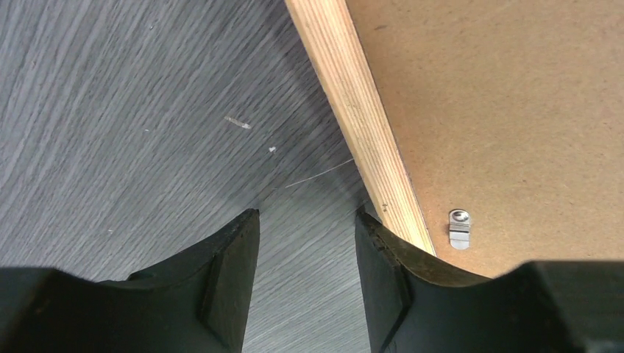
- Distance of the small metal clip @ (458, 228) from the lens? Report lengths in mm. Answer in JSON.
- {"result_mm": 149}
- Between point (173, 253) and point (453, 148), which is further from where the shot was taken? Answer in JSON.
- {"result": "point (173, 253)"}
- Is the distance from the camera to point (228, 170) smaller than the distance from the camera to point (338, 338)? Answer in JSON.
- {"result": true}
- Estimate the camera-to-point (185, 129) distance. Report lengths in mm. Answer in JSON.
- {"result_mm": 132}
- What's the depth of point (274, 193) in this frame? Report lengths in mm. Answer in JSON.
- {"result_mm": 146}
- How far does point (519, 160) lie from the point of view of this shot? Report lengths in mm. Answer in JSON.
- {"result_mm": 126}
